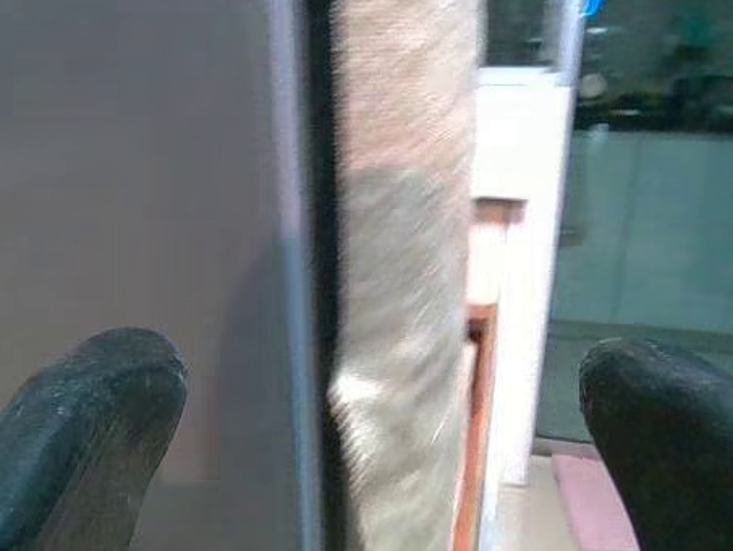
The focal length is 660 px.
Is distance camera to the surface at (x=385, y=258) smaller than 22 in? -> Yes
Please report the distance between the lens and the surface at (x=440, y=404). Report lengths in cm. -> The surface at (x=440, y=404) sits about 29 cm away.
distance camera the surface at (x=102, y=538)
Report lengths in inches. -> Maybe 3 in.
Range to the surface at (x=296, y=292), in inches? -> Somewhere near 9 in.
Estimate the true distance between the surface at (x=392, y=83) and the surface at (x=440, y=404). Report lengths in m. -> Looks like 0.14 m.
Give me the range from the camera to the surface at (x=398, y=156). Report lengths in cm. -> About 23 cm from the camera.
